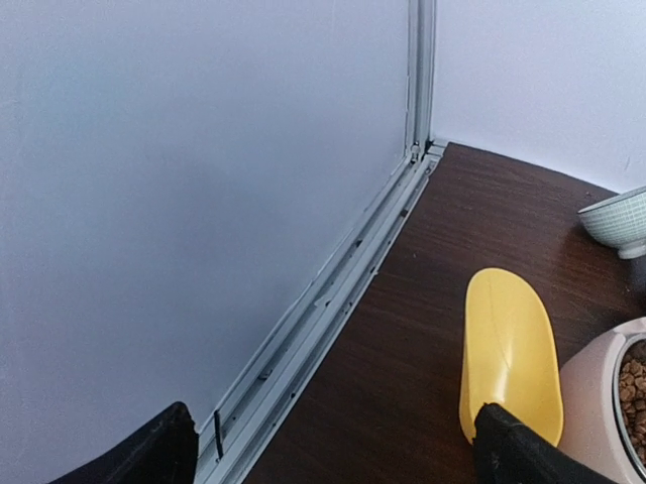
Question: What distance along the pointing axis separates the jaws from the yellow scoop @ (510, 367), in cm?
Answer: 5.8cm

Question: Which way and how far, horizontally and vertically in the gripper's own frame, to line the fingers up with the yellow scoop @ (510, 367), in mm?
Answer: 95mm right; 36mm down

